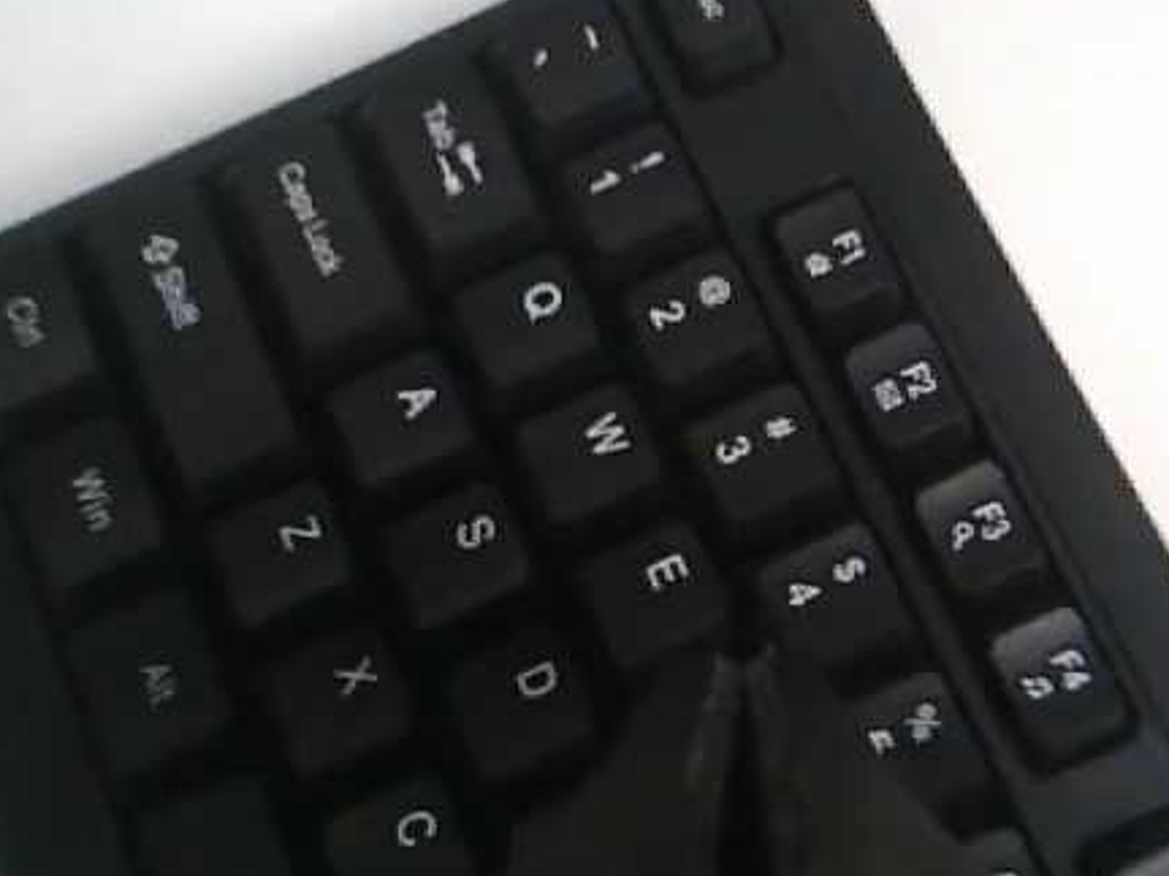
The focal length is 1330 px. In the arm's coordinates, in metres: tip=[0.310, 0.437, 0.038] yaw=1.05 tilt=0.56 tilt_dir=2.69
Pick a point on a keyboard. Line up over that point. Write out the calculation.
Keyboard: at (589, 343)
Where the gripper would land: (741, 802)
Error right in the picture: about -0.019 m
Error up in the picture: about 0.054 m
Picture right, in the arm's axes = (cos(yaw), sin(yaw)) = (cos(1.05), sin(1.05)) = (0.498, 0.867)
Picture up, in the arm's axes = (-sin(yaw), cos(yaw)) = (-0.867, 0.498)
Move = error right * picture right + error up * picture up = -0.019 * (0.498, 0.867) + 0.054 * (-0.867, 0.498) = (-0.056, 0.010) m
Target = tip + move = (0.310, 0.437) + (-0.056, 0.010) = (0.254, 0.447) m
Distance to move = sqrt((-0.056)^2 + 0.010^2) = 0.057 m
Lined up already (within 0.02 m)? 0.057 >= 0.02, so no
